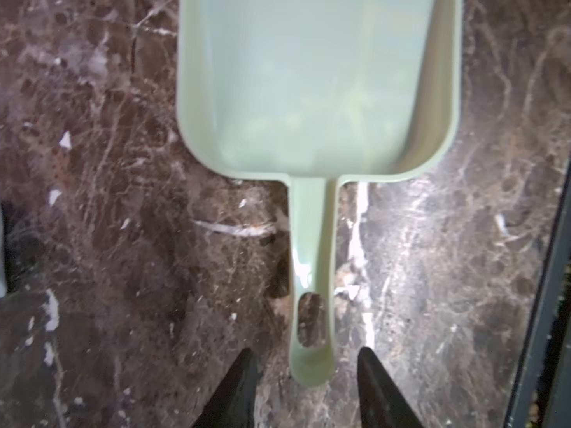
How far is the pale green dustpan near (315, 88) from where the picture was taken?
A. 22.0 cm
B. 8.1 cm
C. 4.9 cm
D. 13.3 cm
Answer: D. 13.3 cm
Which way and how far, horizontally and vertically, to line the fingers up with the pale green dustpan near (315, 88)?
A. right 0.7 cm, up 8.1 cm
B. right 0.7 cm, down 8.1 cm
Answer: A. right 0.7 cm, up 8.1 cm
